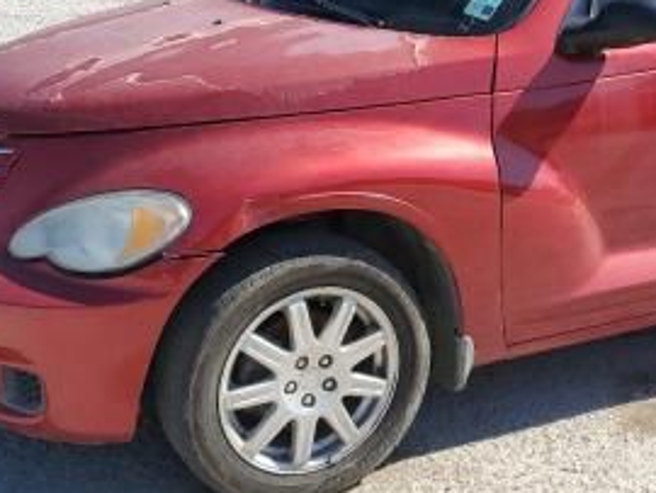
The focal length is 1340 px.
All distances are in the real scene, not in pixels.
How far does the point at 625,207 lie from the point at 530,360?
924mm

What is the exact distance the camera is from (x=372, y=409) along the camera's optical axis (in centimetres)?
378

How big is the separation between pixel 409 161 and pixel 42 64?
1090 mm

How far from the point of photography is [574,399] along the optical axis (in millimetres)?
4411

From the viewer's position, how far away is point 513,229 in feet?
12.4

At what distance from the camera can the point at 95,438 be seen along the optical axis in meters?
3.57

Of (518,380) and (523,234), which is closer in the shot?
(523,234)

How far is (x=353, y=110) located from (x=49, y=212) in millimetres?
825

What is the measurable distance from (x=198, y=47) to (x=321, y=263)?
2.49 ft

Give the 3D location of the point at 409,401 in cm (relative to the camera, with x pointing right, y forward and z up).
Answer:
(23, 381, -44)

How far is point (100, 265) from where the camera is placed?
3.42 meters

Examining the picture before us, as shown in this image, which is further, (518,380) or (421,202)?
(518,380)

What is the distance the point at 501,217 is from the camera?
12.3 feet

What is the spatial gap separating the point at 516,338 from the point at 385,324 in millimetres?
462

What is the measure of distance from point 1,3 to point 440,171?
928 cm

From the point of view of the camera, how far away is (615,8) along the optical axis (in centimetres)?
372

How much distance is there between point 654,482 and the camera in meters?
3.87

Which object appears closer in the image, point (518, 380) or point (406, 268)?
point (406, 268)

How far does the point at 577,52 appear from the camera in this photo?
12.5ft

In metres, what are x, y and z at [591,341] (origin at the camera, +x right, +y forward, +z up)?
(0.89, 4.47, -0.32)

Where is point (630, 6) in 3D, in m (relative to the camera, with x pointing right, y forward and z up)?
(0.85, 3.69, 0.68)
